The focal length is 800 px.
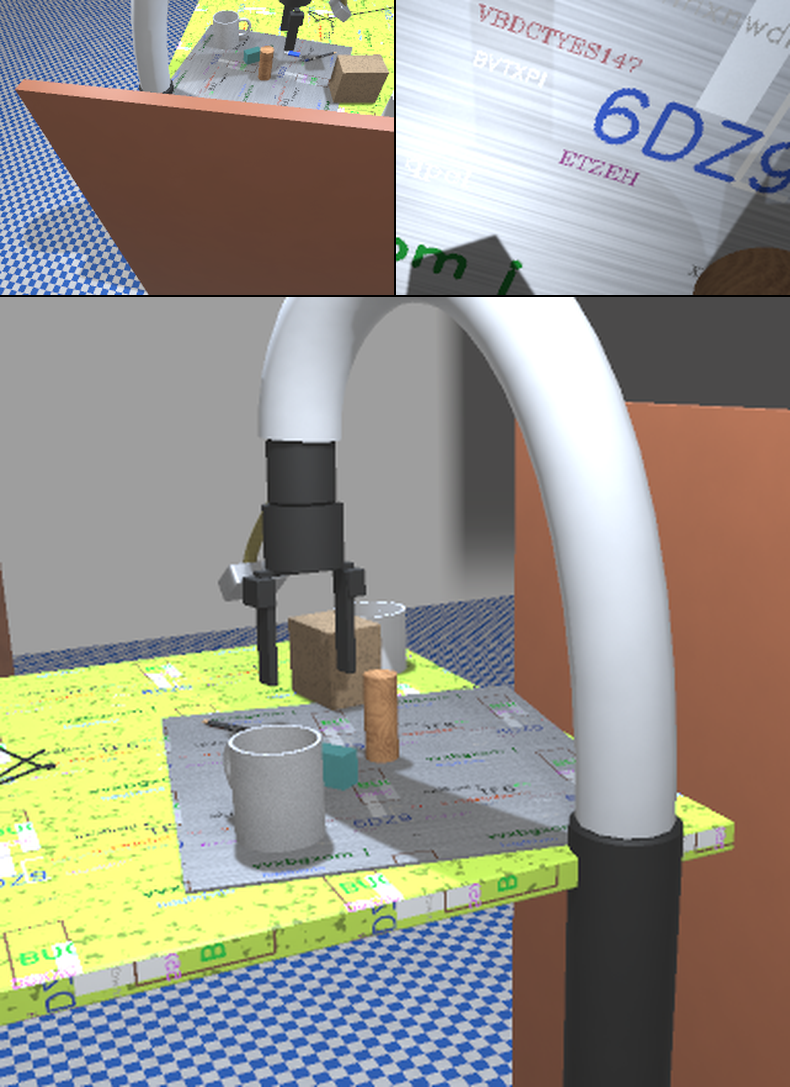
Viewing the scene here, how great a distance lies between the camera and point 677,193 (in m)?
0.190

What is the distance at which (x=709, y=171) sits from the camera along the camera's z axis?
0.611ft

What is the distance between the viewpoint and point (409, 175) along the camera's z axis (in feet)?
0.612

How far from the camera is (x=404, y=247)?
20.0 centimetres

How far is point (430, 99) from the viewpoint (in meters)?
0.174

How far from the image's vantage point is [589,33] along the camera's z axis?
0.539 feet

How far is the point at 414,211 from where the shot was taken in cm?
19.3

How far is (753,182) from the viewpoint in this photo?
0.188 m
